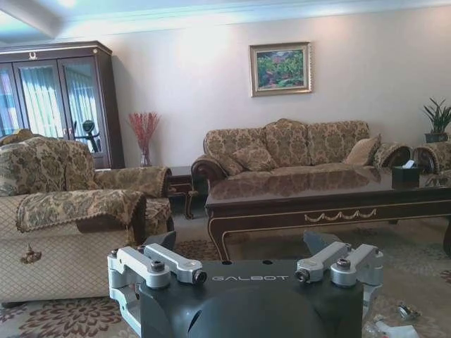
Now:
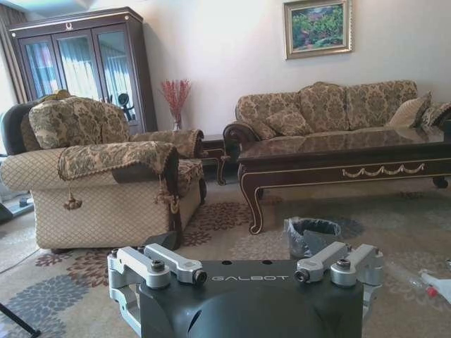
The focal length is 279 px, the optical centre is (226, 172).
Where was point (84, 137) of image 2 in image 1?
[46, 181]
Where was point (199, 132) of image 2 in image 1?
[167, 170]
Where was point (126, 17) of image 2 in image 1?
[95, 51]
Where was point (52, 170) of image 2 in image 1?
[9, 221]
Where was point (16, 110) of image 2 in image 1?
out of view
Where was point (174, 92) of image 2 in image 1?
[142, 124]
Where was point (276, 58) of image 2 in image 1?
[243, 94]
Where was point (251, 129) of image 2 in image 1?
[219, 165]
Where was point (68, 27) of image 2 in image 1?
[31, 57]
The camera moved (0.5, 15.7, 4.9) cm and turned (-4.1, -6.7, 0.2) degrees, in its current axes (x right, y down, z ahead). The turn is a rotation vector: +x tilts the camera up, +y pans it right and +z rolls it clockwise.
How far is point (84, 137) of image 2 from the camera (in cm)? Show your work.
In image 1: (46, 181)
Lens distortion: small
With the camera's turn undone = (46, 181) rotated by (4.1, 6.7, -0.2) degrees = (89, 162)
Disparity in y = 162 - 137 = 25 px
Pixels from centre = 162 - 172 = -10 px
Depth = (focal length * move down - pixels from centre * move ahead) / disparity = (279 * 15.7 - (-10) * 4.9) / 25 = (4380.3 - (-49)) / 25 = 4429.3 / 25 = 177.2 cm
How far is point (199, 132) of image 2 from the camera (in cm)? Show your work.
In image 1: (167, 170)
Lens distortion: small
With the camera's turn undone = (167, 170) rotated by (4.1, 6.7, -0.2) degrees = (200, 150)
Disparity in y = 150 - 132 = 18 px
Pixels from centre = 150 - 172 = -22 px
Depth = (focal length * move down - pixels from centre * move ahead) / disparity = (279 * 15.7 - (-22) * 4.9) / 18 = (4380.3 - (-107.8)) / 18 = 4488.1 / 18 = 249.3 cm
